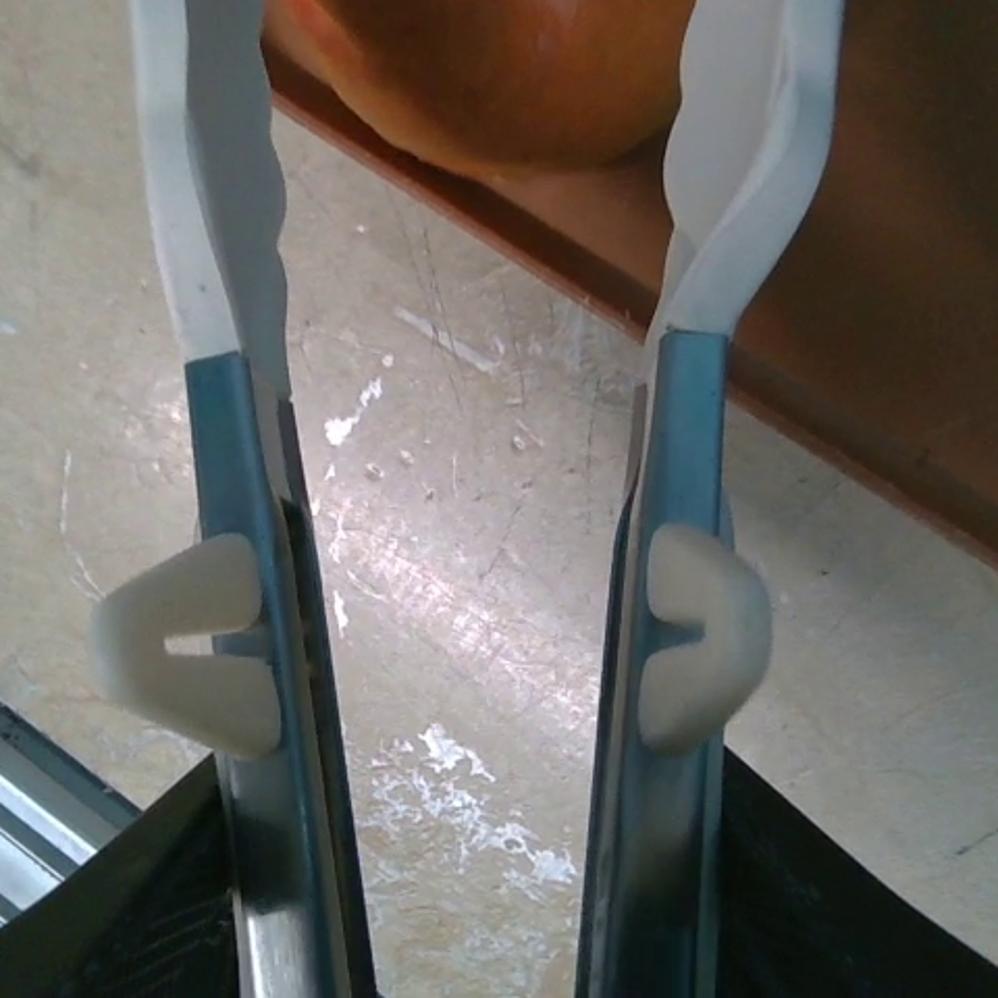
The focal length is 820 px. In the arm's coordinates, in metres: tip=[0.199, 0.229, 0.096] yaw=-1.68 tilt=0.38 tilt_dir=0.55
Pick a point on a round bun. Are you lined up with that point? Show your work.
Round bun: at (497, 71)
Spot straight below the gripper: (566, 569)
Offset right in the picture ≈ -0.006 m
Offset up in the picture ≈ 0.091 m
Picture right, in the arm's axes = (cos(yaw), sin(yaw)) = (cos(-1.68), sin(-1.68)) = (-0.109, -0.994)
Picture up, in the arm's axes = (-sin(yaw), cos(yaw)) = (0.994, -0.109)
Move = offset right × picture right + offset up × picture up = -0.006 × (-0.109, -0.994) + 0.091 × (0.994, -0.109) = (0.091, -0.004) m
Goal = tip + move = (0.199, 0.229) + (0.091, -0.004) = (0.290, 0.225) m
Length of the move = √(0.091² + (-0.004)²) = 0.091 m
Lined up (within 0.02 m)? 0.091 ≥ 0.02, so no
